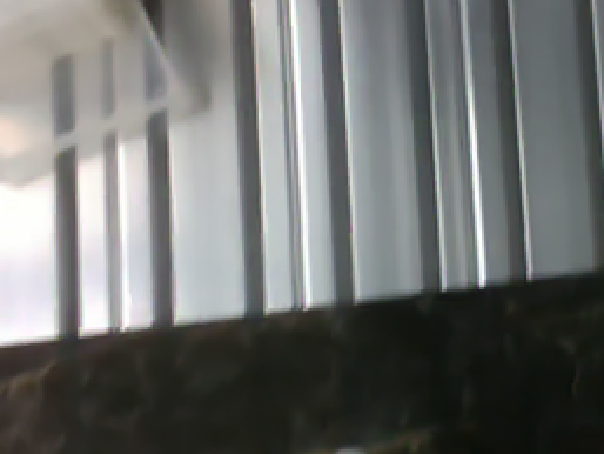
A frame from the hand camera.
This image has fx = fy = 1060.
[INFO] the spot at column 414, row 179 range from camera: 0.477 meters
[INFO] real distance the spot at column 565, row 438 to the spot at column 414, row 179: 0.134 meters
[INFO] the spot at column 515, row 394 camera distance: 0.463 meters
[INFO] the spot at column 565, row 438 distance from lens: 0.459 meters
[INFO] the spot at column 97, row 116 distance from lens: 0.489 meters
